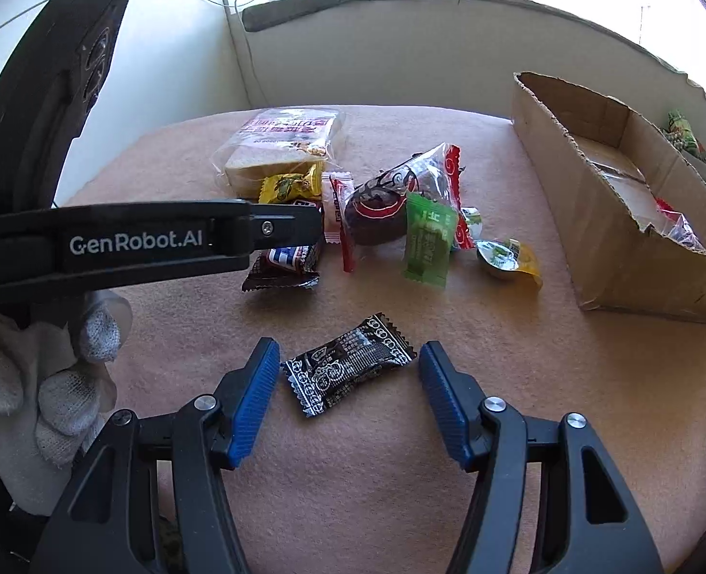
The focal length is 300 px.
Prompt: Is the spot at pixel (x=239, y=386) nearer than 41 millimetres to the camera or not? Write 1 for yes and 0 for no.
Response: 0

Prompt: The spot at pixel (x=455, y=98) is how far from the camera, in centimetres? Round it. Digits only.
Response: 57

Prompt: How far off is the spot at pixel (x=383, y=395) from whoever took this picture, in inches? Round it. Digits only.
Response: 5

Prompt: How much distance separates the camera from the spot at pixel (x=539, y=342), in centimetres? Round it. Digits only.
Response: 12

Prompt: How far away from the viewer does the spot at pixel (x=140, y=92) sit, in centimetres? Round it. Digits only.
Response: 39

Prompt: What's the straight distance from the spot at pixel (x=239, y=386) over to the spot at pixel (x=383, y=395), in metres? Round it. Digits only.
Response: 0.06

